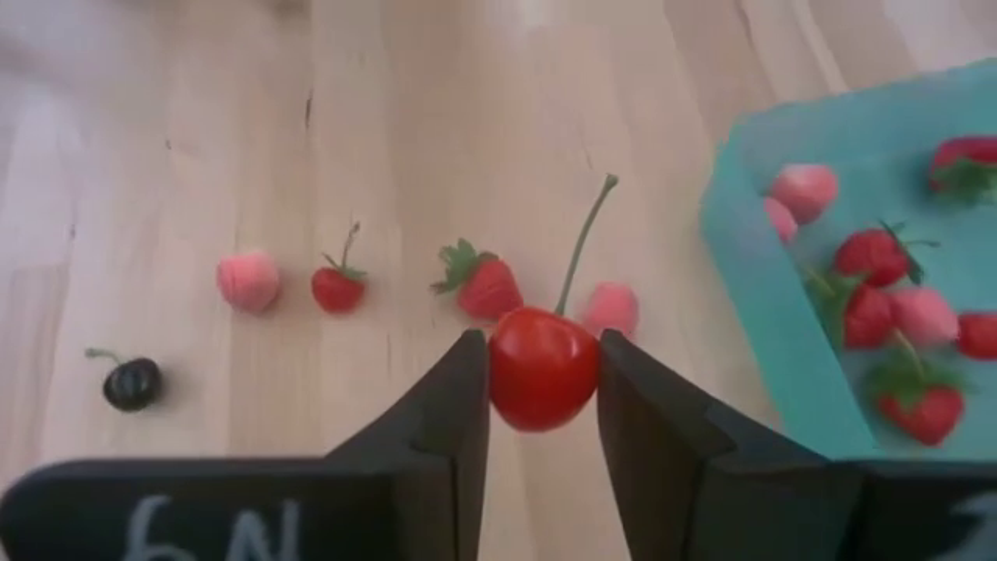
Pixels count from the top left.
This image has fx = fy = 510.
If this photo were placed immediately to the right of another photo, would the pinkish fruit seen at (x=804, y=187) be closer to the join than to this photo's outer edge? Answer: no
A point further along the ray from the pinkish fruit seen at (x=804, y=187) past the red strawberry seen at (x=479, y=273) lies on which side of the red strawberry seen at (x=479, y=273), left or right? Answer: left
